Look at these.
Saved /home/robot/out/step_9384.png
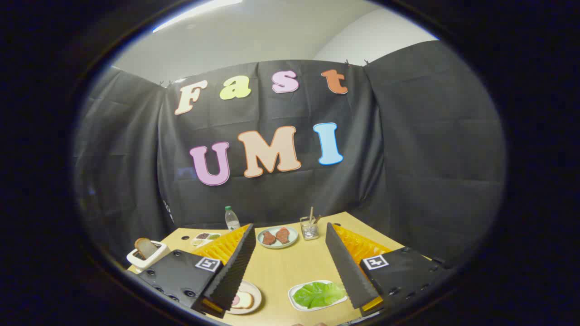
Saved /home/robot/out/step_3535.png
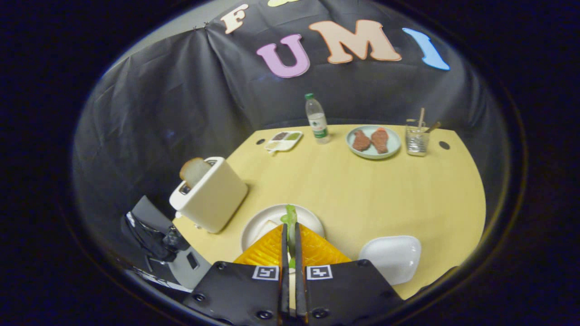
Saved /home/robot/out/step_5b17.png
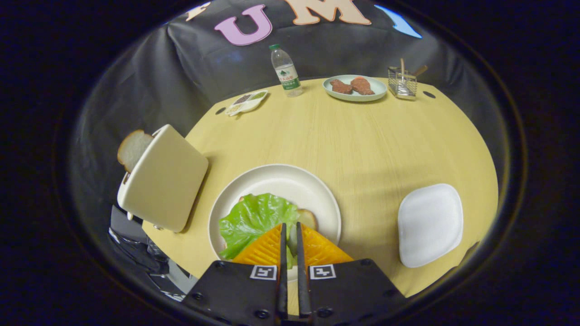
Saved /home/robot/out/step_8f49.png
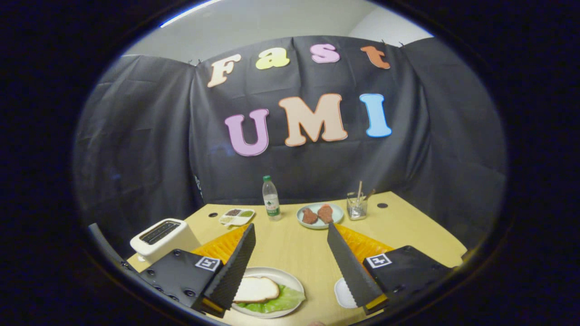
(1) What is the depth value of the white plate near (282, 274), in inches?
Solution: about 11.3 inches
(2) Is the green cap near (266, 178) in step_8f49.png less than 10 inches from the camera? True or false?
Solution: false
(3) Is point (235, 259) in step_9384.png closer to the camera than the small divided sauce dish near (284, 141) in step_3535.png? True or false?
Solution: true
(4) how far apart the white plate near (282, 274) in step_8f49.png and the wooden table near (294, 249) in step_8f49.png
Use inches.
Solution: about 5.1 inches
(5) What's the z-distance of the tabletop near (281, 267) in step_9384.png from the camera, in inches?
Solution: about 17.5 inches
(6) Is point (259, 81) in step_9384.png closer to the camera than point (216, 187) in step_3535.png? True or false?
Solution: false
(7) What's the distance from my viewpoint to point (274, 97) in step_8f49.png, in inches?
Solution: about 31.8 inches
